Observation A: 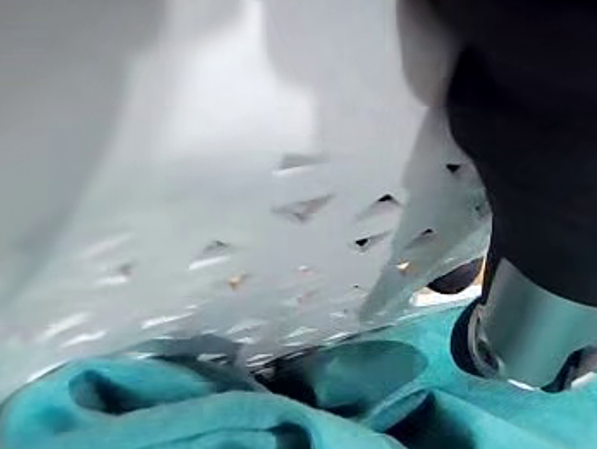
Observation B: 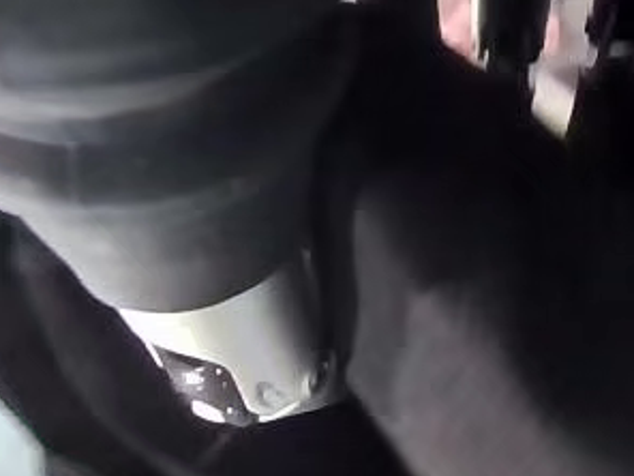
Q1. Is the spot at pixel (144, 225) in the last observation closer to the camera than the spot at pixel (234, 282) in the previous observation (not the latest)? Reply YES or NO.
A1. YES

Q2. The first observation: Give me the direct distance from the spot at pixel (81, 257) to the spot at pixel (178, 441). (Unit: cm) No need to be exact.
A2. ~4 cm

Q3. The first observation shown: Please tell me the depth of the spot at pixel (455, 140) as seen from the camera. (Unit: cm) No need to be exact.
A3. ~7 cm

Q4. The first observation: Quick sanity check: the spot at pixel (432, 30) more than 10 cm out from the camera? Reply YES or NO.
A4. NO

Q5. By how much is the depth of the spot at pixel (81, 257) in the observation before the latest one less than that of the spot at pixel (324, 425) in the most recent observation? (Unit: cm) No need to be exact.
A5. 4 cm

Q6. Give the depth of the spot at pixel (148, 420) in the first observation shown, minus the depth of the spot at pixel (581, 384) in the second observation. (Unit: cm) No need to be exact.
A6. 2 cm

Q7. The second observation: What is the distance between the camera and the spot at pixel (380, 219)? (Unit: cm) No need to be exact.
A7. ~8 cm

